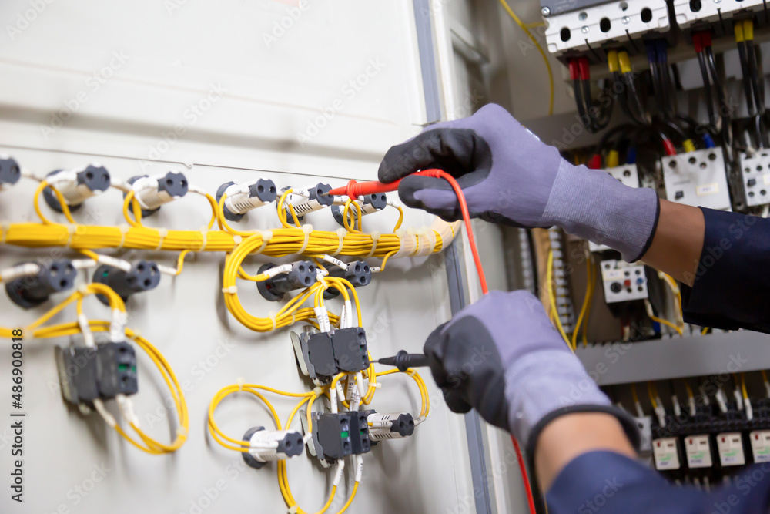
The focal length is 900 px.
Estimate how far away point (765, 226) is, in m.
0.694
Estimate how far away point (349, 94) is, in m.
0.763
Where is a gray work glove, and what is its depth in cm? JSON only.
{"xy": [520, 183], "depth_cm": 66.6}
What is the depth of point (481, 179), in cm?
66.0
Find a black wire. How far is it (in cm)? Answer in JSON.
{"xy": [707, 89], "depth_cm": 86.7}
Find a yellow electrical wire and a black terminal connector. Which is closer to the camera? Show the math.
Yellow electrical wire: pixel (553, 298), depth ≈ 98.6 cm
Black terminal connector: pixel (97, 371), depth ≈ 54.7 cm
Depths: 54.7 < 98.6
Closer to the camera: black terminal connector
